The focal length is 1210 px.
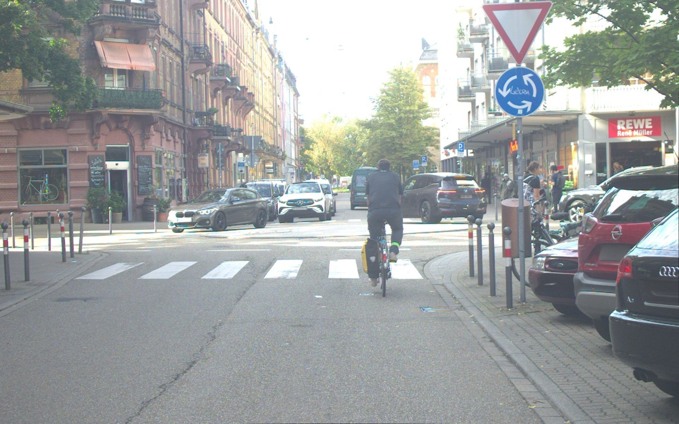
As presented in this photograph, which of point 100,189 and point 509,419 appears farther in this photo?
point 100,189

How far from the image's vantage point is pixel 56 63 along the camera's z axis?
144 ft

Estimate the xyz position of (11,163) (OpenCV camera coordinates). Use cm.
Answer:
(-1296, -177, 4821)

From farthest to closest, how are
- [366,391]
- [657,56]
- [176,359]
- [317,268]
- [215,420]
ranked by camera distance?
1. [317,268]
2. [657,56]
3. [176,359]
4. [366,391]
5. [215,420]

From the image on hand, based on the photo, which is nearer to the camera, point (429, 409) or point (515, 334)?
point (429, 409)

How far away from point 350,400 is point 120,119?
41355 millimetres

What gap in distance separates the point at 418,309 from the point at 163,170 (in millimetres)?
36461

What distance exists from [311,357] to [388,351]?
2.45 ft

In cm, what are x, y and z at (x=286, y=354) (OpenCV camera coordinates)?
(-46, 132, 1097)

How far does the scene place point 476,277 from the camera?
1848 cm

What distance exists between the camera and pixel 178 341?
11.8m

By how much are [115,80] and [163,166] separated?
13.4 ft

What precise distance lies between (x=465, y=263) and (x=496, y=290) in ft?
16.8

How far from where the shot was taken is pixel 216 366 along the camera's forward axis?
403 inches

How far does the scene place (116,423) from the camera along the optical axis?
25.5ft

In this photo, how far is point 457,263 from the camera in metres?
21.9

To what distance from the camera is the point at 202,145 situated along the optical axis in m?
62.6

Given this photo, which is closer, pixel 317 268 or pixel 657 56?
pixel 657 56

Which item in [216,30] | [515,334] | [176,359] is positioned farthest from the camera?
[216,30]

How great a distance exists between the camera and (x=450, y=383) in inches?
365

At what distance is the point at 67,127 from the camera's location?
48128mm

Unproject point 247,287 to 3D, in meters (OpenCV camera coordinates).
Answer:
(-1.31, 1.16, 17.75)

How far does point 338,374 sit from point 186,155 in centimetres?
4874
